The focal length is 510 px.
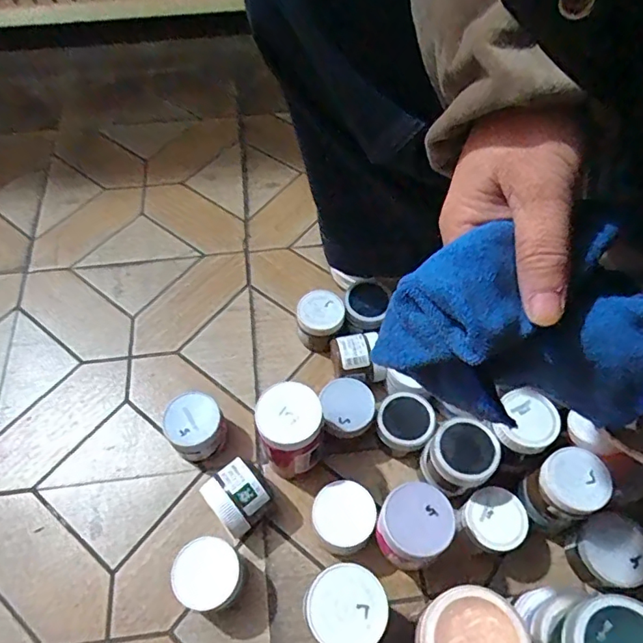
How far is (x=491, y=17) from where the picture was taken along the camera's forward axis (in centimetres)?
21.3

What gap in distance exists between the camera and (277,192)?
2.477ft

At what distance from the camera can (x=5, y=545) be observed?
1.675ft

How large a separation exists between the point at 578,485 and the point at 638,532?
8.8 centimetres

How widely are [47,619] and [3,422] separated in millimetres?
214

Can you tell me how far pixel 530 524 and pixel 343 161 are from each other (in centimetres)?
37.8

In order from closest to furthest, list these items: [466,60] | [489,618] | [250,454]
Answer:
[466,60], [489,618], [250,454]

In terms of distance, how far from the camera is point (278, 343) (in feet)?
2.068

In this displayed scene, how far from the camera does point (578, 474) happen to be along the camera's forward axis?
0.453 meters

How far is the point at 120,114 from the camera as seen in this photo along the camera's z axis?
1.021 m

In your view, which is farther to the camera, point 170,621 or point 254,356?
point 254,356

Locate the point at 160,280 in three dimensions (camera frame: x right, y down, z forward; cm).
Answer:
(-21.2, -5.4, 67.8)

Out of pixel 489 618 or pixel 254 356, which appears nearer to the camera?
pixel 489 618

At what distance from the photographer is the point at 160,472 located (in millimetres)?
550

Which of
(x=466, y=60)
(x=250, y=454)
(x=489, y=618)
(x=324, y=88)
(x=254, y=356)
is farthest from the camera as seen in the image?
(x=254, y=356)

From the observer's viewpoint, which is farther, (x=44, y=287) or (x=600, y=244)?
(x=44, y=287)

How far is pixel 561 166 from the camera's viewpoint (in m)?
0.213

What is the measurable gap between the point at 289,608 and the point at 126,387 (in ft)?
0.978

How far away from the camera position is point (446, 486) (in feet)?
1.655

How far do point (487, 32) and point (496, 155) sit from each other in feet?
0.162

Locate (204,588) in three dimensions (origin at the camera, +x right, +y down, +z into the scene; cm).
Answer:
(-10.2, 23.1, 44.5)

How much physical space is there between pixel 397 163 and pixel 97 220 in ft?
1.498

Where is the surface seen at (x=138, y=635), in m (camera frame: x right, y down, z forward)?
(-0.167, 0.288, 0.471)
